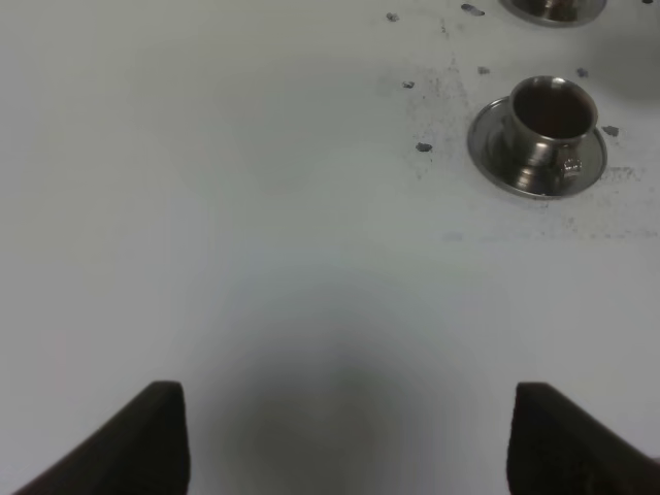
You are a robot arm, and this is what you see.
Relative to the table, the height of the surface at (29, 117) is 0.000 m.
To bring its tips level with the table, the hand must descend 0.215 m.
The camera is 0.337 m above the table.
